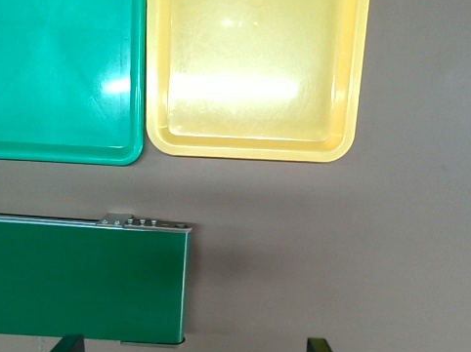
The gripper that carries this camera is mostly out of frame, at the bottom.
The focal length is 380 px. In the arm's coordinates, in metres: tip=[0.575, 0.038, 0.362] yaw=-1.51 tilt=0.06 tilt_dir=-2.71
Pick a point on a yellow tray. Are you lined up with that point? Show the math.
Yellow tray: pixel (255, 58)
Going straight down, the gripper lands at: (208, 208)
Gap right in the picture: about 0.064 m
Gap up in the picture: about 0.195 m
Picture right, in the arm's axes = (cos(yaw), sin(yaw)) = (cos(-1.51), sin(-1.51)) = (0.061, -0.998)
Picture up, in the arm's axes = (-sin(yaw), cos(yaw)) = (0.998, 0.061)
Move = gap right * picture right + gap up * picture up = 0.064 * (0.061, -0.998) + 0.195 * (0.998, 0.061) = (0.199, -0.052) m
Target = tip + move = (0.575, 0.038) + (0.199, -0.052) = (0.774, -0.014) m
Distance to move = sqrt(0.199^2 + (-0.052)^2) = 0.206 m
Lined up (within 0.02 m)? 0.206 >= 0.02, so no
